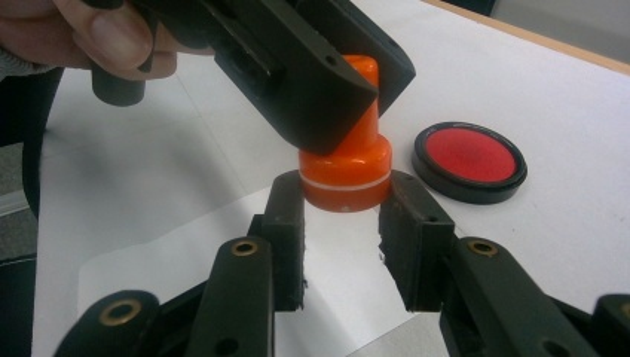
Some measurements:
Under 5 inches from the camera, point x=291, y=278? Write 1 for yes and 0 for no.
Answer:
1
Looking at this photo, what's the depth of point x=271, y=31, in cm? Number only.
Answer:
6.9
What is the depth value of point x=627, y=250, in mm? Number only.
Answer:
169
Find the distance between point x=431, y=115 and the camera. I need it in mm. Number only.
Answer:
260
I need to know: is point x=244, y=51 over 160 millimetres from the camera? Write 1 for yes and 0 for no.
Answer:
0
